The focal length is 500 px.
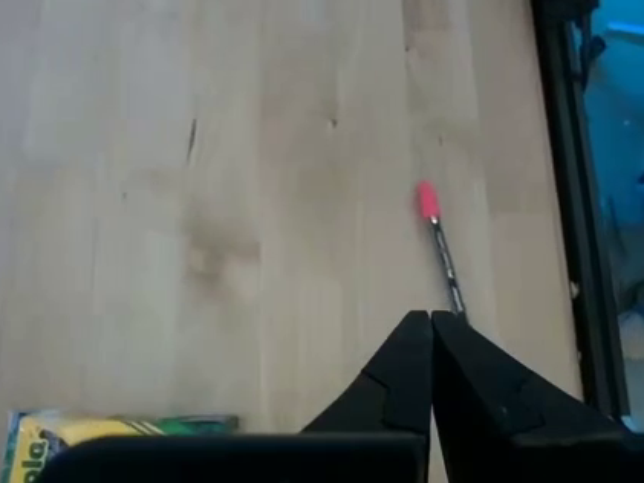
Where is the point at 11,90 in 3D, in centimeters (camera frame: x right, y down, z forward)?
(-18.8, -9.2, 32.5)

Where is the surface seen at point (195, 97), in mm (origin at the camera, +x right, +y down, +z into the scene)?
(-79, -91, 325)

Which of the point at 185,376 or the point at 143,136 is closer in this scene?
the point at 185,376

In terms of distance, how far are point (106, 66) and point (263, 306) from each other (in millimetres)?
183

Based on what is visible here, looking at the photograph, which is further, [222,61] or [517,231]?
[222,61]

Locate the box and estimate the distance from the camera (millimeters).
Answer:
(29, 459), 244 millimeters

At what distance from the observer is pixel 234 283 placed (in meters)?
0.295

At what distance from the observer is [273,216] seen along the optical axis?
30.5cm

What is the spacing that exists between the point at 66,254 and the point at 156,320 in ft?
0.213

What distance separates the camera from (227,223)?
0.304 meters

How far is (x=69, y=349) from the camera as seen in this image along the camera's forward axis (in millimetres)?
286

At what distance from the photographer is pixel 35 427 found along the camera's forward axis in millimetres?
249

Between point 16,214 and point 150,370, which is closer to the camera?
point 150,370

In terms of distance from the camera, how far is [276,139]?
0.318 meters

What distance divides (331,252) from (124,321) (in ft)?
0.401

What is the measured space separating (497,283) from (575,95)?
5.74 inches

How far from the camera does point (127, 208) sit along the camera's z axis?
12.07 inches

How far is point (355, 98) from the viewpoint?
0.325 meters
